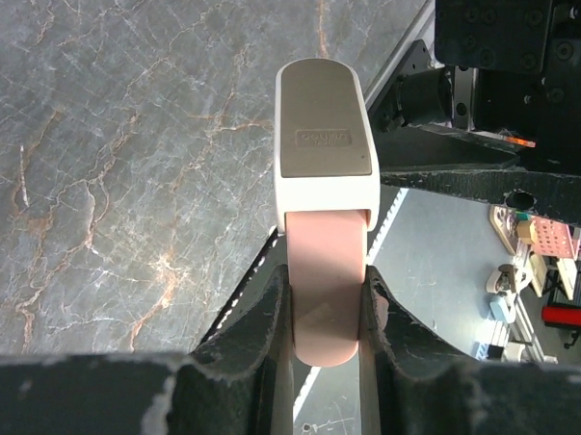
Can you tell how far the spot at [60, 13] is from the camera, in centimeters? About 25.7 cm.
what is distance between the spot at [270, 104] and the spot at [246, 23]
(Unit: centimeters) Estimated: 6.7 cm.
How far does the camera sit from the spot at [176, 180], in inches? Looks like 12.1 in.
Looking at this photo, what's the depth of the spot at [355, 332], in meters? It's about 0.084 m away.
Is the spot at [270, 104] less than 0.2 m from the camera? No.
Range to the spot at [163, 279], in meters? I'd say 0.300 m.
